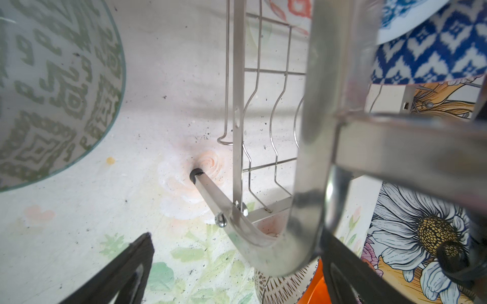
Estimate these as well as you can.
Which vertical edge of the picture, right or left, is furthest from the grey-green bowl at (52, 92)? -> right
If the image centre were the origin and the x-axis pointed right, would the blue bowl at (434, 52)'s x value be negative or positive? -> positive
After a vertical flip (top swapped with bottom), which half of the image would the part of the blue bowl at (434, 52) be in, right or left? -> right
